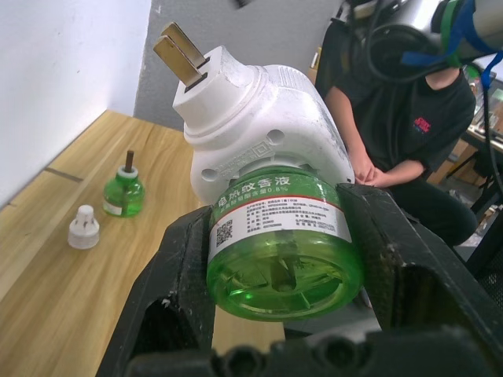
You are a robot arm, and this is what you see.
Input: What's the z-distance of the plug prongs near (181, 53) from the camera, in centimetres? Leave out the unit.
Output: 10.0
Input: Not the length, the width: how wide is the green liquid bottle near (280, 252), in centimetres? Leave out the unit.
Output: 3.6
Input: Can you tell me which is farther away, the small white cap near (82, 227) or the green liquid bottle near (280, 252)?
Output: small white cap
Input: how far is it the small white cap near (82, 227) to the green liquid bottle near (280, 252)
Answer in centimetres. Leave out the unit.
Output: 25.3
